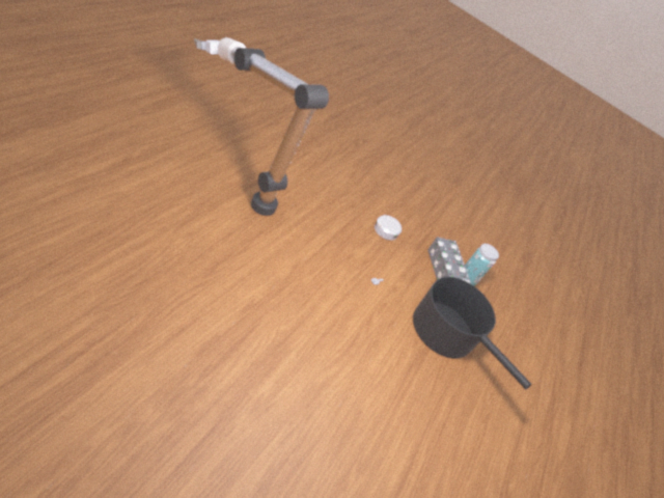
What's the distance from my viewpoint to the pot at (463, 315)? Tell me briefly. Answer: The depth is 1.48 meters.
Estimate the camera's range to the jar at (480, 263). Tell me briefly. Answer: 1.51 meters, roughly.
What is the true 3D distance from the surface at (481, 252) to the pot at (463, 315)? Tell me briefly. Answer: Estimated: 0.20 meters.
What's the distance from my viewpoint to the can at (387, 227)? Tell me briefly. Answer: The camera is 1.60 meters from the can at (387, 227).
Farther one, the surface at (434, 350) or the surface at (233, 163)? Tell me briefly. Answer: The surface at (233, 163) is further away.
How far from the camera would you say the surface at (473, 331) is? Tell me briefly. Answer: I'd say 1.44 meters.
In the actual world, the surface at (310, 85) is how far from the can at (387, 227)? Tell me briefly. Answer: It comes to 0.55 meters.
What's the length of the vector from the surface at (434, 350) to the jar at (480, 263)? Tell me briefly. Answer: The distance is about 0.33 meters.
